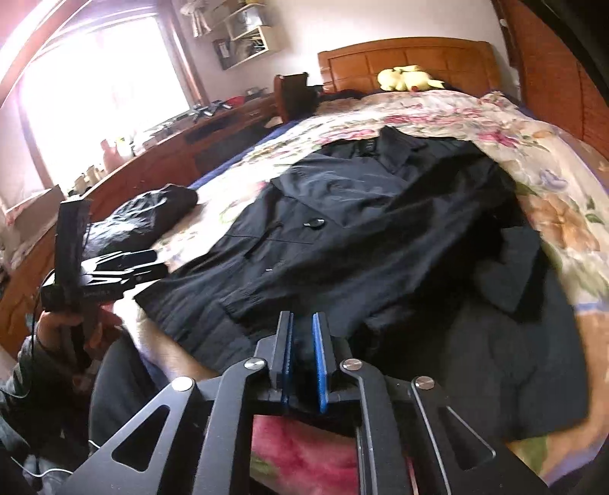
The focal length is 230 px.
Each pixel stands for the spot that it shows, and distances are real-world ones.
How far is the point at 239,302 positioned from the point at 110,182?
1109mm

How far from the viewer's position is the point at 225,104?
1.432 m

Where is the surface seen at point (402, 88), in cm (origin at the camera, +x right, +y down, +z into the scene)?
(62.6, -105.4, 109.4)

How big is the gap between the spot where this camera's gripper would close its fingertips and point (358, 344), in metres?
0.035

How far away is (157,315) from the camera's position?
8.02 inches

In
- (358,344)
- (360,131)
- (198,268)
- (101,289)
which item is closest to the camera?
(358,344)

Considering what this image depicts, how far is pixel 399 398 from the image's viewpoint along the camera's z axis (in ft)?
0.199

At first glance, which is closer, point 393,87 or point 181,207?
point 181,207

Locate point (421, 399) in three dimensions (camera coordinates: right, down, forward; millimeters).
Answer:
(36, 41, 55)

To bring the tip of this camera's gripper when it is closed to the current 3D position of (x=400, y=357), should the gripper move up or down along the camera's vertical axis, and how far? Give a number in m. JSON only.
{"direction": "down", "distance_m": 0.027}

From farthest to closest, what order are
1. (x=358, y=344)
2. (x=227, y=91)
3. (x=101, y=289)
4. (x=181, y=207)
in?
1. (x=227, y=91)
2. (x=181, y=207)
3. (x=101, y=289)
4. (x=358, y=344)

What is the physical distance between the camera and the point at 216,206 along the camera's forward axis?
20.61 inches

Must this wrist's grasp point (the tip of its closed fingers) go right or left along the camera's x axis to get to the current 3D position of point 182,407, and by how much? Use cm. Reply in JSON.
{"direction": "left", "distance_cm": 3.5}

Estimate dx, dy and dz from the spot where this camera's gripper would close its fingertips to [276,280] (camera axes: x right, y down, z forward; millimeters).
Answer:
(-18, -22, 37)

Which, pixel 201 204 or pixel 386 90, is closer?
pixel 201 204

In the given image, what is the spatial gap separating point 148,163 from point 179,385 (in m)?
1.242

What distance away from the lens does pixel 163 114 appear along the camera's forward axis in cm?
133.1

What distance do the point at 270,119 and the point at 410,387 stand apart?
1.907 meters

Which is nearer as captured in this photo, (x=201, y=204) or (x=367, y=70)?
(x=201, y=204)

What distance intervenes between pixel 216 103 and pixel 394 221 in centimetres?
181.0

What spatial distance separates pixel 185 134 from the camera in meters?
1.087

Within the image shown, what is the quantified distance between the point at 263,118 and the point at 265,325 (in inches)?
71.58

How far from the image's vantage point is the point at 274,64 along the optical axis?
1.535 meters

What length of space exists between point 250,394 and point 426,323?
0.133 metres

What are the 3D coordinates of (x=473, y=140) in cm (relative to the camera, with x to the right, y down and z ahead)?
(46.7, -32.4, 46.0)

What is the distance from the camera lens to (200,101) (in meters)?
1.447

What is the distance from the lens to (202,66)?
4.470 ft
